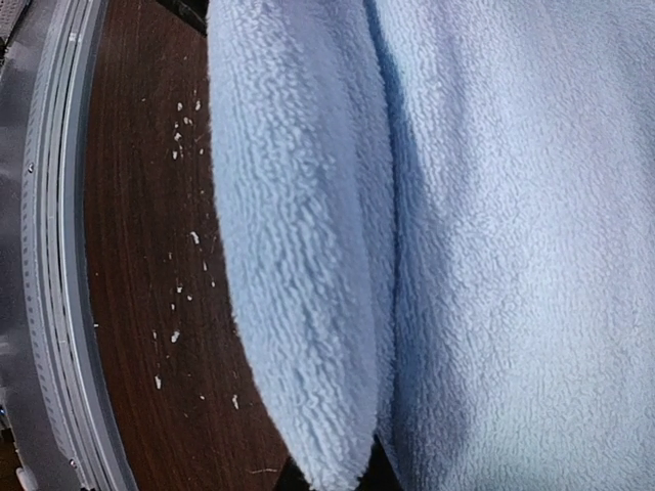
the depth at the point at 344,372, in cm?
6 centimeters
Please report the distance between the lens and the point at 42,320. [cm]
22 centimeters
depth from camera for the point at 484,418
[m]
0.07 meters
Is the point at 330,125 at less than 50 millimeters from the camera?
nope
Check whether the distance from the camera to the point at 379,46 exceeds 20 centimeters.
nope
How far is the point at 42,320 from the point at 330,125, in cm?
31 centimeters
